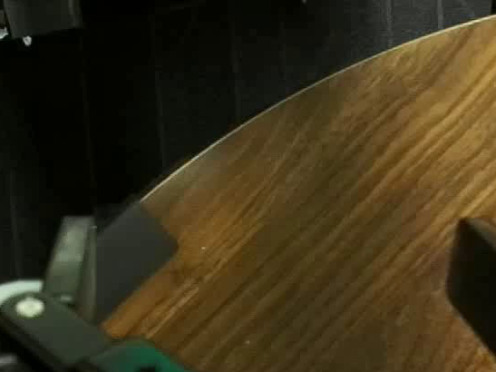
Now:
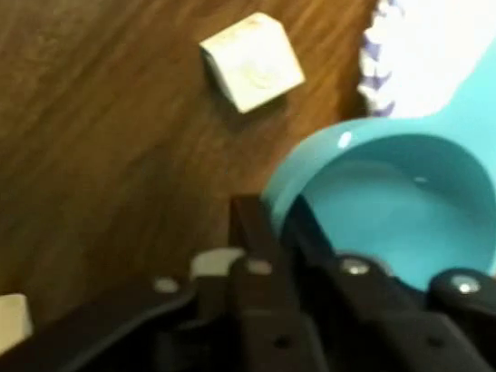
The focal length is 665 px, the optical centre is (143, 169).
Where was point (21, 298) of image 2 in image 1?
out of view
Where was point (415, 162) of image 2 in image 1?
out of view
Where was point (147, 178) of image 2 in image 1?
out of view
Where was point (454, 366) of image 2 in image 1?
on the gripper
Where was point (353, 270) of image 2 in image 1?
on the gripper
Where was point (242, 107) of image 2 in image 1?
out of view
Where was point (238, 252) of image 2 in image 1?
on the gripper
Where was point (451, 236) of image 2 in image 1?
out of view
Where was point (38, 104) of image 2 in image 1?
out of view
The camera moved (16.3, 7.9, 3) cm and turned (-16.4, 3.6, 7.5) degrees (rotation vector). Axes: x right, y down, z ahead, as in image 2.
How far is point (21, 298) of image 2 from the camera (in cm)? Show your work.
In image 1: out of view, so can't triangulate
Depth ≈ 32.7 cm
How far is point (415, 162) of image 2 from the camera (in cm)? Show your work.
In image 1: out of view, so can't triangulate
Depth ≈ 17.4 cm
